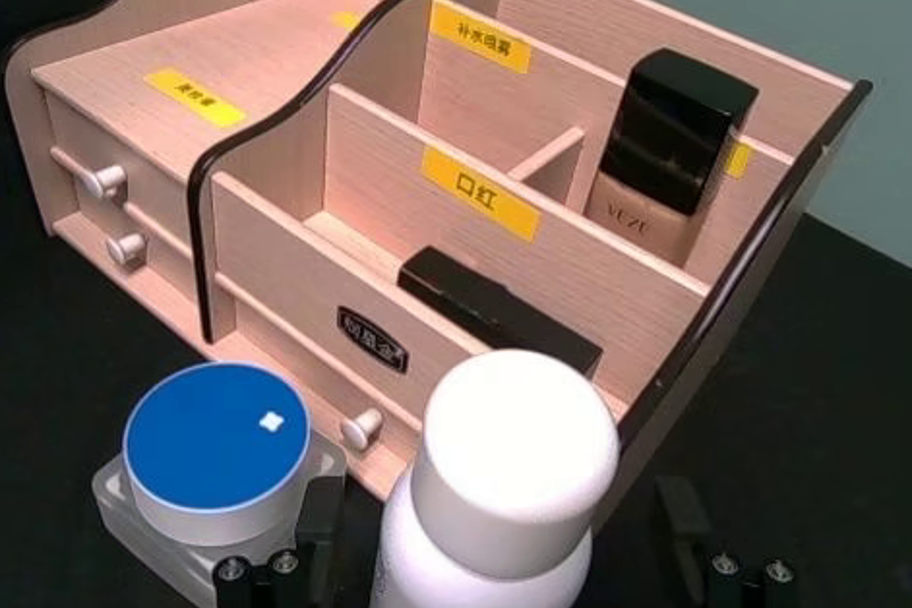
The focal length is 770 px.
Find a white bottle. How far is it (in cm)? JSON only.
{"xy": [483, 548], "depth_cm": 13.2}
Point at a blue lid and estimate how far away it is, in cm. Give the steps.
Pixel: (217, 434)
Opposite edges: (124, 435), (308, 435)
Size in pixels = 308 - 124 = 184 px
Physical size ~ 5.3 cm
Distance = focal length * physical size / size in pixels = 770 * 5.3 / 184 = 22.2 cm
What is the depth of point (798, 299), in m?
0.40
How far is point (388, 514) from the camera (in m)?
0.15
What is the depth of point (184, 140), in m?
0.29
